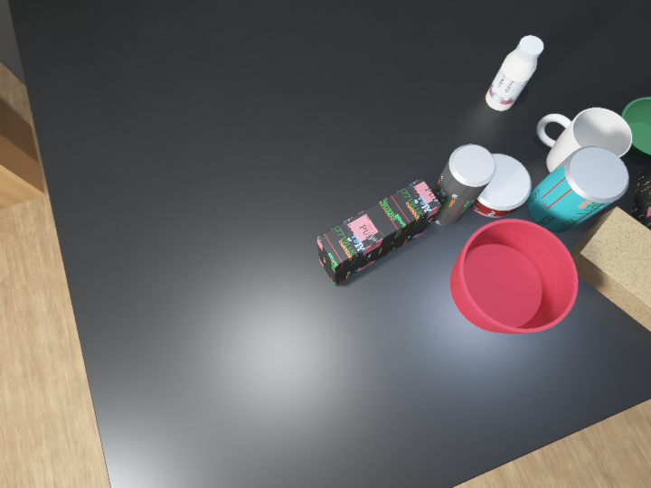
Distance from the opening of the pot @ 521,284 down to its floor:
0.067m
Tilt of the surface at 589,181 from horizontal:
0 degrees
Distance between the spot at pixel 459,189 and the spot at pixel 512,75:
0.217m
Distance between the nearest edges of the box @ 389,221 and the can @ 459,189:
0.018m
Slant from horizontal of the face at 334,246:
0 degrees
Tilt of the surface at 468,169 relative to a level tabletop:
0 degrees
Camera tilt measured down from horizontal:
72 degrees
